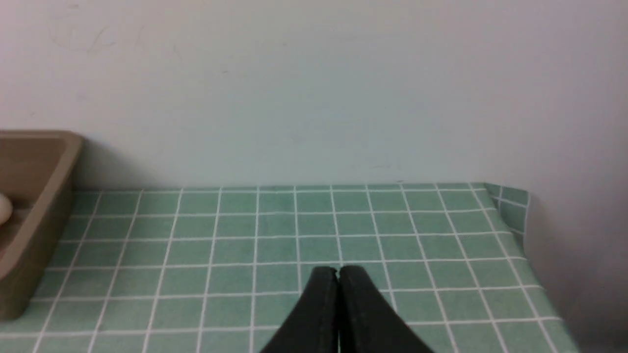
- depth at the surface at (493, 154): 591 mm.
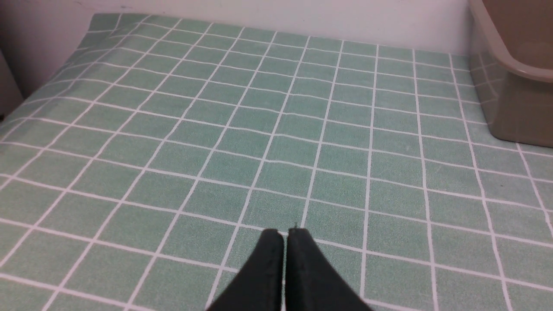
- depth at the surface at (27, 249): 258 mm.
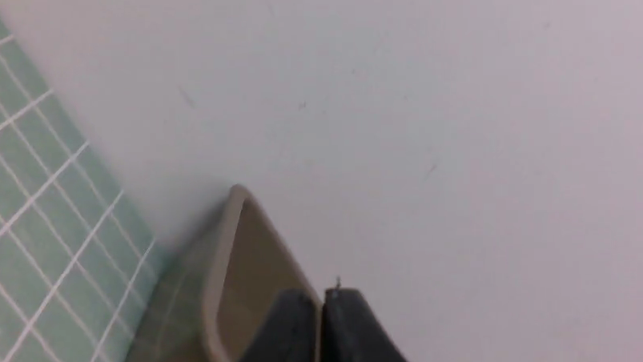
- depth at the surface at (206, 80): 542 mm.
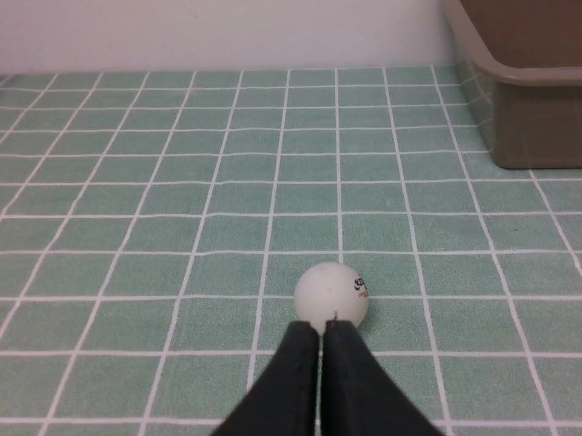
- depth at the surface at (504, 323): 284 mm.
